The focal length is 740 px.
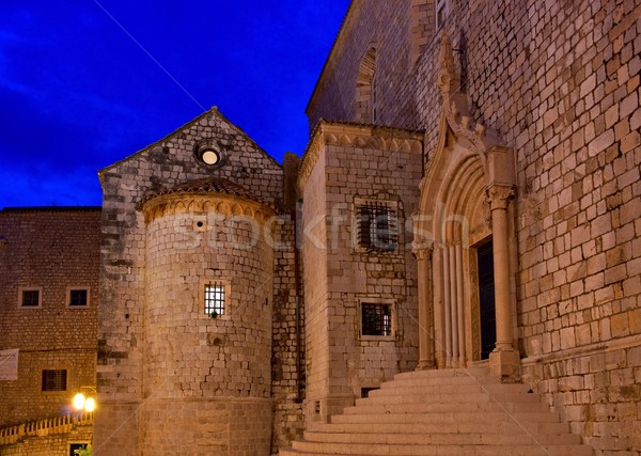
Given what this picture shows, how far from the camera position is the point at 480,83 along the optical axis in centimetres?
1477

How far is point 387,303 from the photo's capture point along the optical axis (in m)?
17.2

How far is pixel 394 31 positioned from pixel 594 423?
42.7ft

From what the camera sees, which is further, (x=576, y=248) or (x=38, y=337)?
(x=38, y=337)

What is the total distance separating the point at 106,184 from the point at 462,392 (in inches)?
492

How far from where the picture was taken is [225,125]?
72.7 feet

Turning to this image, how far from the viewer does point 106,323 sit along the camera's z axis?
66.2ft

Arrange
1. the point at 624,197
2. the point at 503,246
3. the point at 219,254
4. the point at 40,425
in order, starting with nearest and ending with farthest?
1. the point at 624,197
2. the point at 503,246
3. the point at 219,254
4. the point at 40,425

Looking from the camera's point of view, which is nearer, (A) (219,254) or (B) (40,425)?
(A) (219,254)

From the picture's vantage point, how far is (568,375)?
1088 centimetres

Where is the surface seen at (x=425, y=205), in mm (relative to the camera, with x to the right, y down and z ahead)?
(2325, -496, 16375)

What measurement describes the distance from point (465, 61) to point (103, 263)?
443 inches

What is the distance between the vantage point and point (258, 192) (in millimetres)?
21891

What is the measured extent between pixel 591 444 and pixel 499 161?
5000mm

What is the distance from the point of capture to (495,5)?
46.6 ft

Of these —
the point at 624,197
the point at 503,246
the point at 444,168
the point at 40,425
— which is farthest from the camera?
the point at 40,425

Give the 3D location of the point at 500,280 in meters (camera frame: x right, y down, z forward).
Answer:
(3.06, 0.89, 12.59)

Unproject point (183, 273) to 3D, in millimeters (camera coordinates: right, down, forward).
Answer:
(-3586, 1200, 19359)

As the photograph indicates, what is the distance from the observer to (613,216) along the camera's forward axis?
1013 centimetres

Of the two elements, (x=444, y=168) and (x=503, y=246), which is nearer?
(x=503, y=246)

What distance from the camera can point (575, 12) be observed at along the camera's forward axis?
11.4 m

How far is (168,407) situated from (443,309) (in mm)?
7588

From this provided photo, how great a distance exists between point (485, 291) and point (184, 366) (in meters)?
8.11
